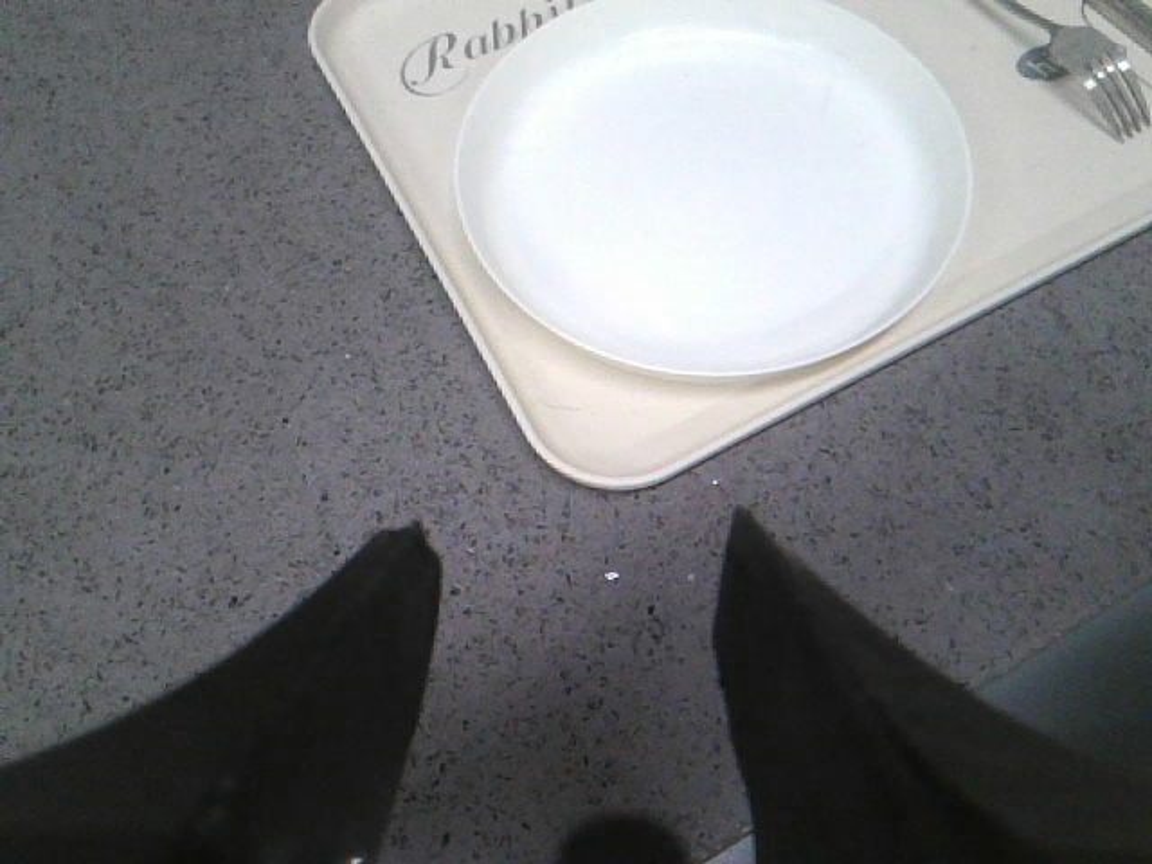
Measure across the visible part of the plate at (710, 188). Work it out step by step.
True size ≈ 18.3 cm
Opposite edges: (456, 189), (971, 189)
Size in pixels = 971 − 456 = 515 px
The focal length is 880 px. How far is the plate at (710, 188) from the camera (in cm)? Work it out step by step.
Depth = focal length × true size / size in pixels = 880 × 18.3 / 515 = 31.3 cm
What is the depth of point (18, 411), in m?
0.311
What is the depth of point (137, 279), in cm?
33.5
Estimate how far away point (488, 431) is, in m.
0.297
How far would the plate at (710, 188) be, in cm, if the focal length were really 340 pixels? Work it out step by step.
Depth = focal length × true size / size in pixels = 340 × 18.3 / 515 = 12.1 cm
